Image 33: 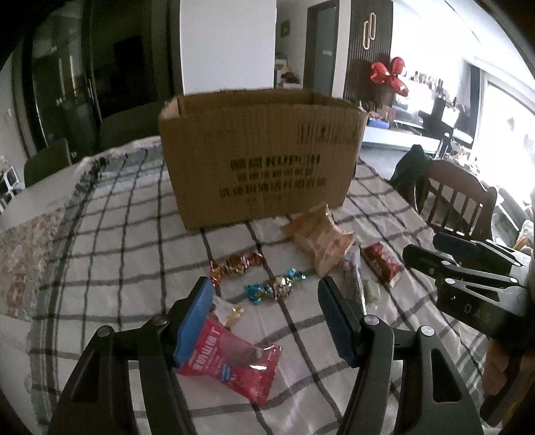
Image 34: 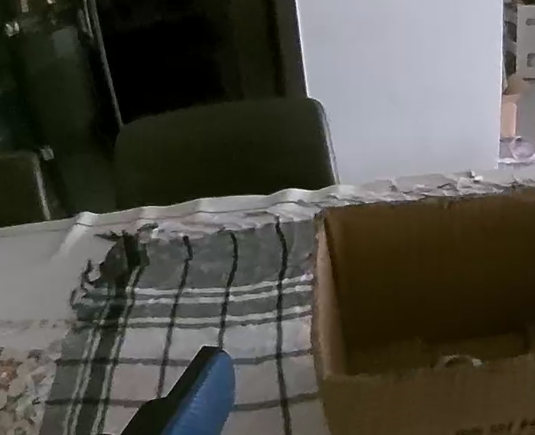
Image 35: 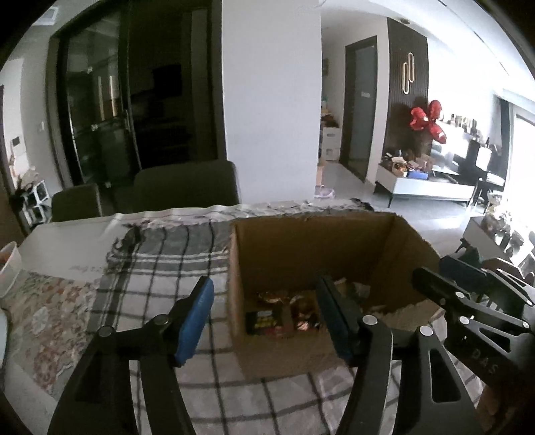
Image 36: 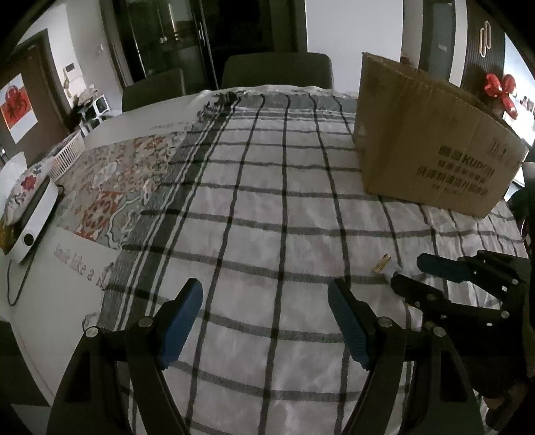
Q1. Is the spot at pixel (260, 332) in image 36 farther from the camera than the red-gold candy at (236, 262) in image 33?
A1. no

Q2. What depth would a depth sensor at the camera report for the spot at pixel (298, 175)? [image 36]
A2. 25.7 cm

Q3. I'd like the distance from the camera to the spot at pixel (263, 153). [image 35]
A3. 125.5 cm

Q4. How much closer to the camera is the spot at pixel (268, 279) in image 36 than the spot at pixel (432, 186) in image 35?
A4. 168.6 cm

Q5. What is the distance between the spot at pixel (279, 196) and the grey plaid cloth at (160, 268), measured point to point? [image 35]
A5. 115.5 cm

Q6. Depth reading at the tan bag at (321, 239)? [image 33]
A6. 21.8 cm

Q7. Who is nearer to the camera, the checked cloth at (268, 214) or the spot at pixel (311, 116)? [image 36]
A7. the checked cloth at (268, 214)

